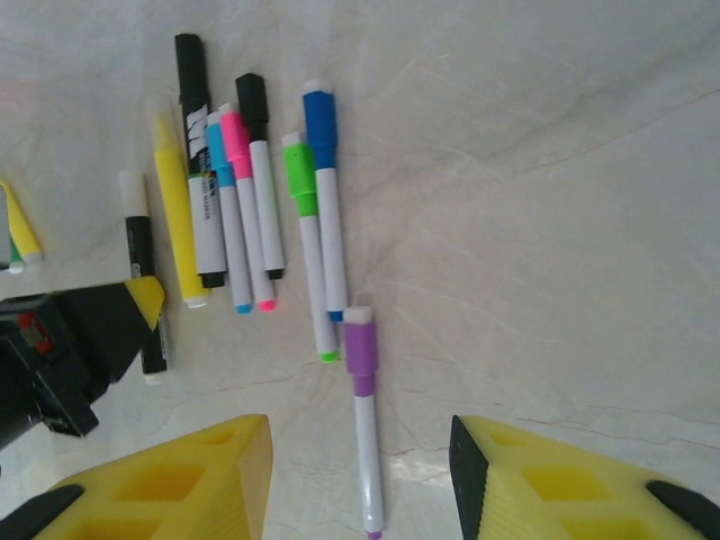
Question: How much more must the gripper move forward for its fingers to be level with the purple cap at (360, 349)? In centimeters, please. Digits only.
Answer: 10.0

